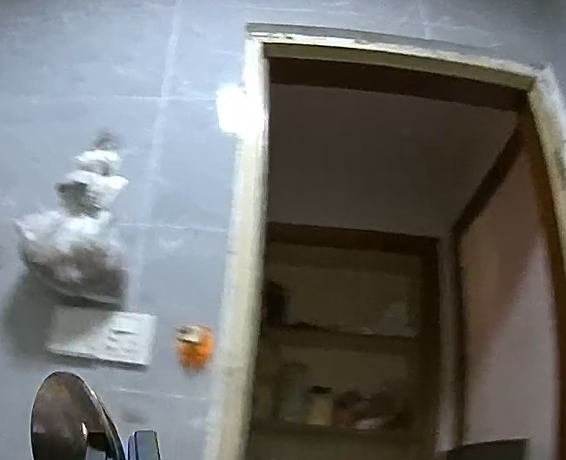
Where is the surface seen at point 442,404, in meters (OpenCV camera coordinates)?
(0.664, 0.643, 1.978)

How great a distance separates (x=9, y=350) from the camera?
31.81 inches

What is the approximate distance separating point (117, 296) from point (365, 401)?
1.500 m

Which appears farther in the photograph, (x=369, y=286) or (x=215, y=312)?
(x=369, y=286)

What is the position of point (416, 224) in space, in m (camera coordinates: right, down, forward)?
(0.601, -0.036, 2.352)

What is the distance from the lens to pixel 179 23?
116.3 centimetres

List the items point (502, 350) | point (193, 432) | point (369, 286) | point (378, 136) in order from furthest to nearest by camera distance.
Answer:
point (369, 286) > point (378, 136) > point (502, 350) > point (193, 432)

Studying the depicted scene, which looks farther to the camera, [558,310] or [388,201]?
[388,201]

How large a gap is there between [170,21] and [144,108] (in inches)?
10.66

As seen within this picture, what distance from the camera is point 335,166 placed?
7.592ft

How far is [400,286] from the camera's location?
2.306 meters

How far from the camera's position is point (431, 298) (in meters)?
2.207

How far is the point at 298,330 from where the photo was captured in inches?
85.69

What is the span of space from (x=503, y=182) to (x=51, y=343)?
152.2cm

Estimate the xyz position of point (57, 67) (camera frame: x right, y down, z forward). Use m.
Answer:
(-0.481, -0.382, 1.096)

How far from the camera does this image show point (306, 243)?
91.72 inches

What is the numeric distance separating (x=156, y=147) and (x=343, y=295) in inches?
56.78

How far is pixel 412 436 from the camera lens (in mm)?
2024

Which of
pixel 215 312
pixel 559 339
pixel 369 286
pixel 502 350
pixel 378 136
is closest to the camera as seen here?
pixel 215 312

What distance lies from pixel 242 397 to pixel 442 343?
57.07 inches

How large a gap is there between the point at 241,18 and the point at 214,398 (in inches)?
32.98

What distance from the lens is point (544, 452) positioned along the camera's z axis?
1176mm

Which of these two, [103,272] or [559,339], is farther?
[559,339]
